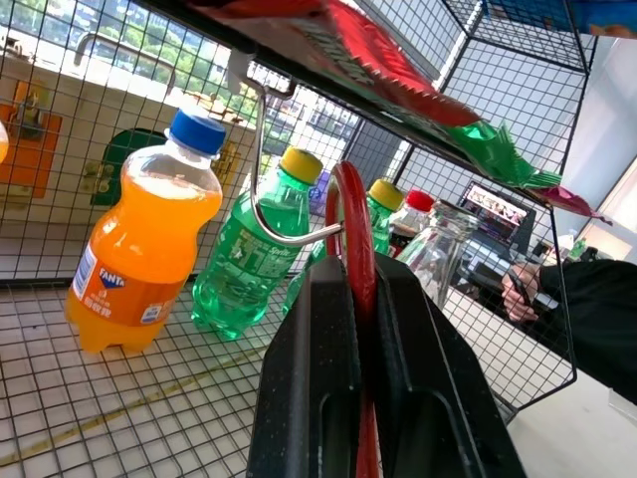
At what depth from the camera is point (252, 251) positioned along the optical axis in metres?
0.299

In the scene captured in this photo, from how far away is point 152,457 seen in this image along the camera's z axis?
22.5 centimetres

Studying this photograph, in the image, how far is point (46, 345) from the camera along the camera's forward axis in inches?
10.01

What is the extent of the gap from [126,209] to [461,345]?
0.701 ft

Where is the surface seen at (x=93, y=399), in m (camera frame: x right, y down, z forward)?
(-0.138, 0.099, 0.238)

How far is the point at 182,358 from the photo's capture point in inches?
11.82

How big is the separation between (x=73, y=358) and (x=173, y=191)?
0.135 m

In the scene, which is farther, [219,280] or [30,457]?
[219,280]

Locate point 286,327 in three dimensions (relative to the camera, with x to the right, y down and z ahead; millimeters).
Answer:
(-6, 16, 70)

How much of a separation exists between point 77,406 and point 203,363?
0.092m

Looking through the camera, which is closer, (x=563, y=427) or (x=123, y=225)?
(x=123, y=225)

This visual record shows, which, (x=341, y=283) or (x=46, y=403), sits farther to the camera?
(x=46, y=403)

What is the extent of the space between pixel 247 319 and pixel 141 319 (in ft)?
0.334

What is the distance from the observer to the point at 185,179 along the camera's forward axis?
0.752 ft

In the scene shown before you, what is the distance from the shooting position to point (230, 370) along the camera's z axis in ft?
1.016

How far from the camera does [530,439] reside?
43.3 cm

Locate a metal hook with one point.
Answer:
(256, 181)

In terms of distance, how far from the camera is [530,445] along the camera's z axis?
42.3cm
